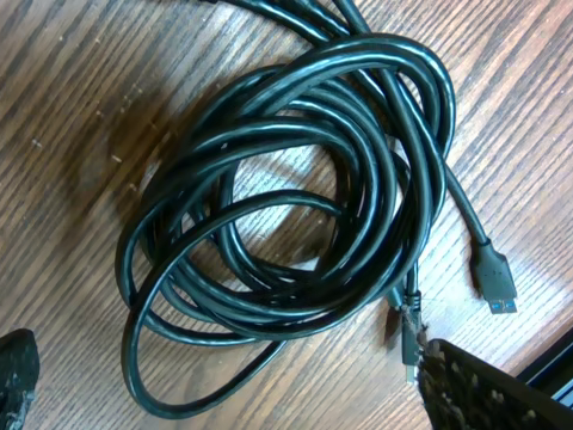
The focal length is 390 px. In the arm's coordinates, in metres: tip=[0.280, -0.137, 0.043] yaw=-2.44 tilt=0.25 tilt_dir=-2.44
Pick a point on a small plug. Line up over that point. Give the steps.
Small plug: at (499, 287)
Spot straight below the gripper: (209, 280)
Offset right in the picture: about 0.145 m
Offset up in the picture: about -0.040 m
Picture right, in the arm's axes = (cos(yaw), sin(yaw)) = (cos(-2.44), sin(-2.44)) = (-0.764, -0.645)
Picture up, in the arm's axes = (-sin(yaw), cos(yaw)) = (0.645, -0.764)
Move = offset right * picture right + offset up * picture up = 0.145 * (-0.764, -0.645) + (-0.040) * (0.645, -0.764) = (-0.137, -0.063) m
Target = tip + move = (0.280, -0.137) + (-0.137, -0.063) = (0.143, -0.200) m
Length of the move = sqrt((-0.137)^2 + (-0.063)^2) = 0.151 m
Lined up before the move (within 0.02 m)? 0.151 >= 0.02, so no
